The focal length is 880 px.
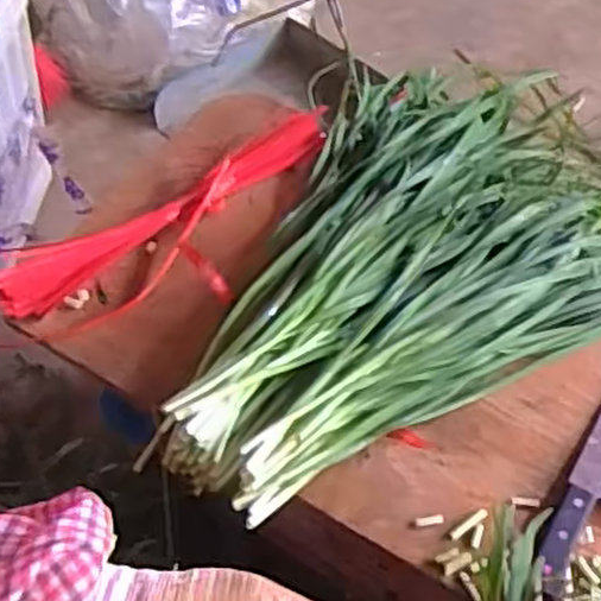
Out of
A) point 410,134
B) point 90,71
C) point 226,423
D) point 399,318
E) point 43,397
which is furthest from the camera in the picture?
point 90,71

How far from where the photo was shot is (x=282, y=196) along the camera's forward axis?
90.1 cm

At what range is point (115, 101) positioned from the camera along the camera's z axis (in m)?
1.42

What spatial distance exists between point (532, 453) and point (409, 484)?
4.42 inches

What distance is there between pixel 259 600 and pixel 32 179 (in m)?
0.88

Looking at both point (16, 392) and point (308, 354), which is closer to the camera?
point (308, 354)

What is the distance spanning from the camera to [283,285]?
2.419 ft

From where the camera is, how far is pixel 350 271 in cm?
74.0

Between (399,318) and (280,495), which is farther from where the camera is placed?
(399,318)

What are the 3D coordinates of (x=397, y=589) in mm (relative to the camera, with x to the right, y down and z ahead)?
(88, 263, 788)

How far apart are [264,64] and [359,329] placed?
34.35 inches

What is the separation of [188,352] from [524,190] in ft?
1.21

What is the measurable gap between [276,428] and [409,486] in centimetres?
13.5

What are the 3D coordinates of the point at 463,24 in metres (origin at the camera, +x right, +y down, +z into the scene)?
(0.307, -0.519, 1.653)

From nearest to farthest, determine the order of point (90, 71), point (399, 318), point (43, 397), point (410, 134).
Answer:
point (399, 318)
point (410, 134)
point (43, 397)
point (90, 71)

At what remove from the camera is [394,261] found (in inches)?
30.32

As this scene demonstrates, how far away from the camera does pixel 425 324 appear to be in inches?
28.73

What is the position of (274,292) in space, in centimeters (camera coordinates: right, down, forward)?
(-2.1, -0.6, 73.1)

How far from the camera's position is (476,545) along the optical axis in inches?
26.60

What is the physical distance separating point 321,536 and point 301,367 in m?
0.19

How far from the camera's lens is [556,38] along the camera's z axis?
1618 mm

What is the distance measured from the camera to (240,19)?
1.45m

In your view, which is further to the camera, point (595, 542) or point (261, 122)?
point (261, 122)
